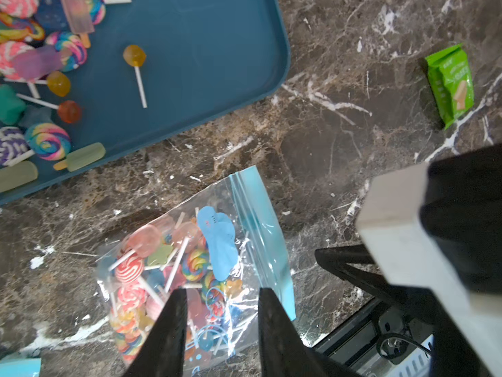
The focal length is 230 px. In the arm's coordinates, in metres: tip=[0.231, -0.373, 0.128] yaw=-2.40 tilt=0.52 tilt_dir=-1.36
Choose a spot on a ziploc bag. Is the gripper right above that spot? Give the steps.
Ziploc bag: at (221, 232)
Spot straight below the gripper: (190, 236)
Error right in the image ≈ 0.024 m
Error up in the image ≈ 0.002 m
Image right, in the arm's axes = (cos(yaw), sin(yaw)) = (cos(-2.40), sin(-2.40)) = (-0.737, -0.675)
Image up, in the arm's axes = (-sin(yaw), cos(yaw)) = (0.675, -0.737)
Move = error right × image right + error up × image up = 0.024 × (-0.737, -0.675) + 0.002 × (0.675, -0.737) = (-0.016, -0.018) m
New position = tip + move = (0.231, -0.373) + (-0.016, -0.018) = (0.215, -0.391) m
Distance to move = √((-0.016)² + (-0.018)²) = 0.024 m
Lined up (within 0.02 m)? 0.024 ≥ 0.02, so no
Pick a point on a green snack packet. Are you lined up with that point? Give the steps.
Green snack packet: at (448, 72)
Spot straight below the gripper: (190, 236)
Error right in the image ≈ 0.287 m
Error up in the image ≈ 0.147 m
Image right, in the arm's axes = (cos(yaw), sin(yaw)) = (cos(-2.40), sin(-2.40)) = (-0.737, -0.675)
Image up, in the arm's axes = (-sin(yaw), cos(yaw)) = (0.675, -0.737)
Move = error right × image right + error up × image up = 0.287 × (-0.737, -0.675) + 0.147 × (0.675, -0.737) = (-0.112, -0.302) m
New position = tip + move = (0.231, -0.373) + (-0.112, -0.302) = (0.119, -0.675) m
Distance to move = √((-0.112)² + (-0.302)²) = 0.322 m
Lined up (within 0.02 m)? 0.322 ≥ 0.02, so no
